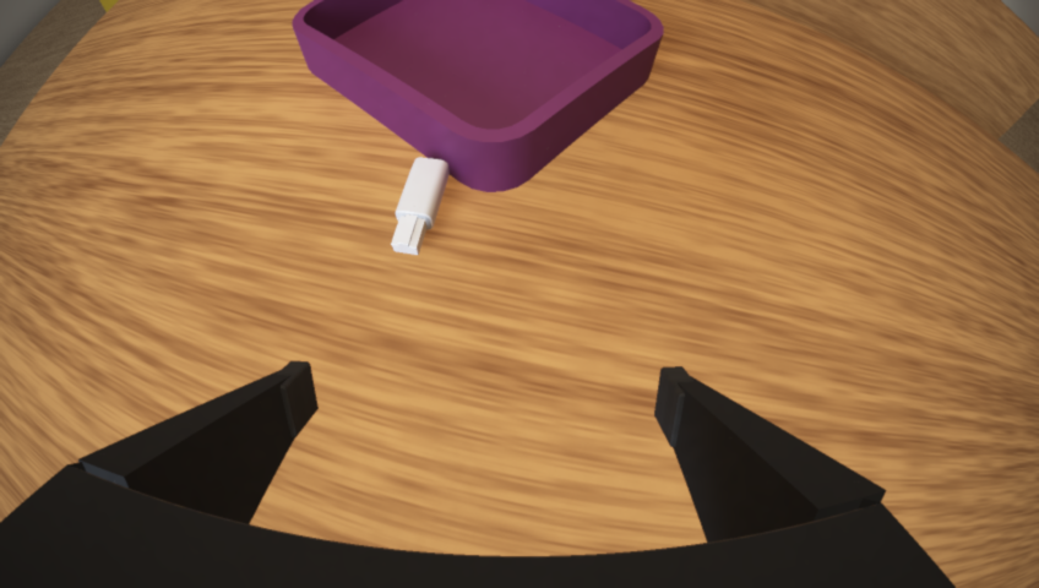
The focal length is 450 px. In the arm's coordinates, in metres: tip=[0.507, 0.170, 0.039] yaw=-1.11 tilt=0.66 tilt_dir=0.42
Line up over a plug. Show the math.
Plug: pixel (419, 203)
Spot straight below the gripper: (487, 418)
Offset right in the picture: about -0.032 m
Offset up in the picture: about 0.091 m
Picture right, in the arm's axes = (cos(yaw), sin(yaw)) = (cos(-1.11), sin(-1.11)) = (0.445, -0.896)
Picture up, in the arm's axes = (-sin(yaw), cos(yaw)) = (0.896, 0.445)
Move = offset right * picture right + offset up * picture up = -0.032 * (0.445, -0.896) + 0.091 * (0.896, 0.445) = (0.067, 0.069) m
Target = tip + move = (0.507, 0.170) + (0.067, 0.069) = (0.574, 0.239) m
Distance to move = sqrt(0.067^2 + 0.069^2) = 0.096 m
Lined up before moving (within 0.02 m)? 0.096 >= 0.02, so no
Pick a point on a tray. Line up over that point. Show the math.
Tray: pixel (482, 74)
Spot straight below the gripper: (487, 418)
Offset right in the picture: about -0.009 m
Offset up in the picture: about 0.192 m
Picture right, in the arm's axes = (cos(yaw), sin(yaw)) = (cos(-1.11), sin(-1.11)) = (0.445, -0.896)
Picture up, in the arm's axes = (-sin(yaw), cos(yaw)) = (0.896, 0.445)
Move = offset right * picture right + offset up * picture up = -0.009 * (0.445, -0.896) + 0.192 * (0.896, 0.445) = (0.168, 0.094) m
Target = tip + move = (0.507, 0.170) + (0.168, 0.094) = (0.675, 0.264) m
Distance to move = sqrt(0.168^2 + 0.094^2) = 0.193 m
Lined up before moving (within 0.02 m)? 0.193 >= 0.02, so no
